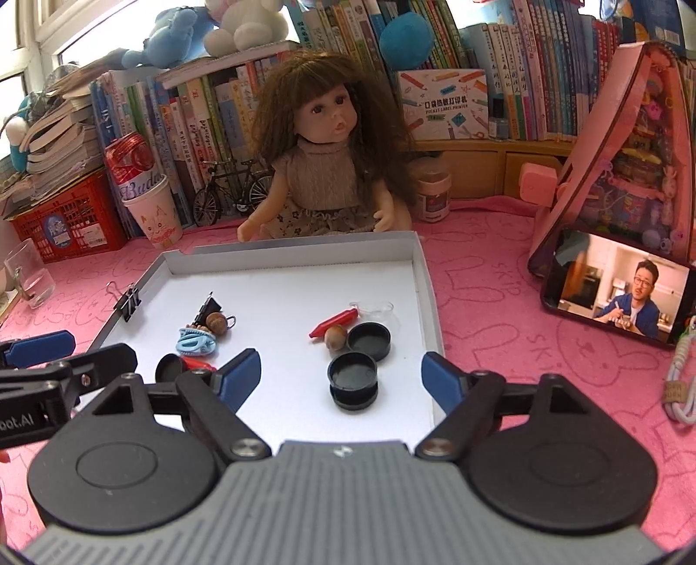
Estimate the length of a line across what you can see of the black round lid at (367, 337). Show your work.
Actual size ≈ 3.4 cm
Endpoints: (350, 330), (389, 347)
Apparent size = √((389 - 350)² + (347 - 330)²) = 43 px
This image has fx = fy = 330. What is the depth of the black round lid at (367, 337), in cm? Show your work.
Distance from the camera = focal length · actual size / apparent size = 330 · 3.4 / 43 = 26.1 cm
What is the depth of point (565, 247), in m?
0.232
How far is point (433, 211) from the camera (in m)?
0.386
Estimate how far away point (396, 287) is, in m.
0.302
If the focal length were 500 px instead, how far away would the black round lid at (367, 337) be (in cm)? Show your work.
Distance from the camera = focal length · actual size / apparent size = 500 · 3.4 / 43 = 39.5 cm
